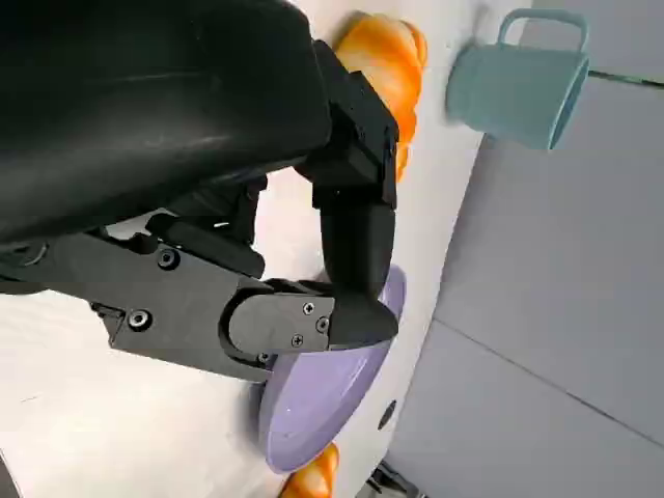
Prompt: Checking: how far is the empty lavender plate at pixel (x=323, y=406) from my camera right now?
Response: Looks like 0.374m.

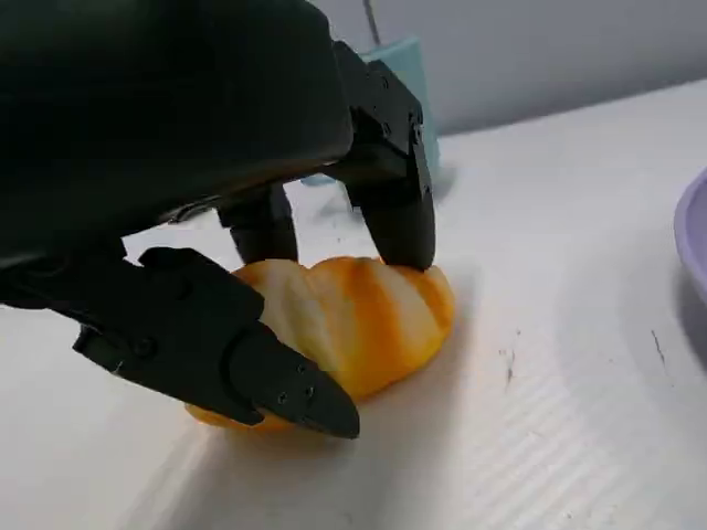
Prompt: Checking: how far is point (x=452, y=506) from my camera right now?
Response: Looks like 0.104m.

